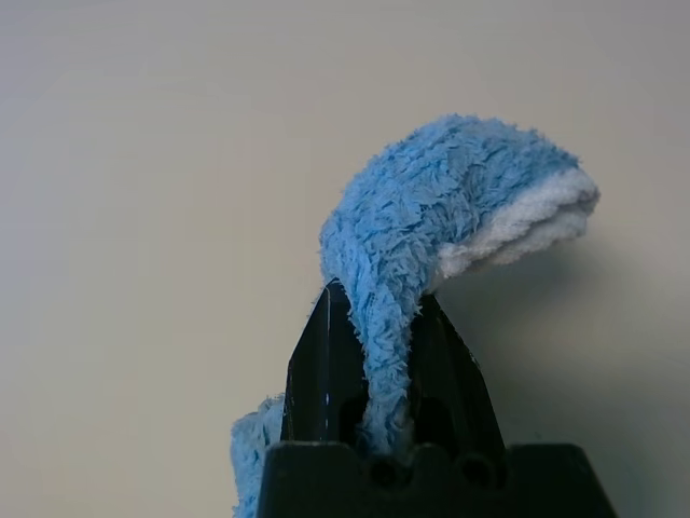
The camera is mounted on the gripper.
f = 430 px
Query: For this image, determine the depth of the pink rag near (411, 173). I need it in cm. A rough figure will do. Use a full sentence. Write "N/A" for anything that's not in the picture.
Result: N/A
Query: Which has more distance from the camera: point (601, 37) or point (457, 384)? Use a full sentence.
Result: When point (457, 384) and point (601, 37) are compared by camera distance, the farther is point (601, 37).
